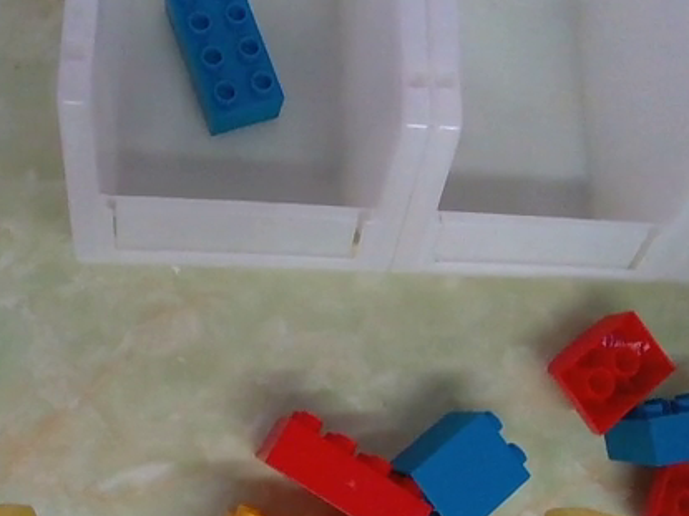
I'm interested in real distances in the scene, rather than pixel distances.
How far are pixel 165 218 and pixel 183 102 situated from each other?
0.077 m

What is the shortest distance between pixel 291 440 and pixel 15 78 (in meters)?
0.192

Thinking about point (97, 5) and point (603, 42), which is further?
point (603, 42)

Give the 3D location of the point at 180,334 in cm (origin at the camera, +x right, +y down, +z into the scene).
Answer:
(-6.8, 3.2, 26.5)

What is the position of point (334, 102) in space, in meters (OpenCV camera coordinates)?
(-0.005, -0.071, 0.303)

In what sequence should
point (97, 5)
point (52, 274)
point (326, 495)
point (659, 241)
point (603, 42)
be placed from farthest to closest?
1. point (603, 42)
2. point (659, 241)
3. point (52, 274)
4. point (326, 495)
5. point (97, 5)

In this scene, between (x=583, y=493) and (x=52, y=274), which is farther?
(x=583, y=493)

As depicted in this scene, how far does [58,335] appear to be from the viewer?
252 millimetres

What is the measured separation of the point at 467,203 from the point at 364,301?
6.8 centimetres

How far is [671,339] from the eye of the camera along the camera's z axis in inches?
12.69

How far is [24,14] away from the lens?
0.278 metres

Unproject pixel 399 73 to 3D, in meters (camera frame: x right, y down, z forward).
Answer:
(0.018, -0.063, 0.229)

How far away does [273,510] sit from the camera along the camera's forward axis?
10.17 inches

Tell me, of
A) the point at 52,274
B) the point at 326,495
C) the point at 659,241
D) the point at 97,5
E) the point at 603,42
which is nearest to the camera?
the point at 97,5

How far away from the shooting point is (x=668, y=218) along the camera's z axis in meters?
0.276

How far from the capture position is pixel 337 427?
273 millimetres

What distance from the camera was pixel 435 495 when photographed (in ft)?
0.805

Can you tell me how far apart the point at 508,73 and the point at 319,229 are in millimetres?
144

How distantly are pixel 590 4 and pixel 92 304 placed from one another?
0.274 meters

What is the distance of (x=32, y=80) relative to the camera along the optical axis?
0.894ft

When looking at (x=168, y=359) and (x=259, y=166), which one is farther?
(x=259, y=166)

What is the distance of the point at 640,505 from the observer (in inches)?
11.78

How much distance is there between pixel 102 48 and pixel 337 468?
0.560ft
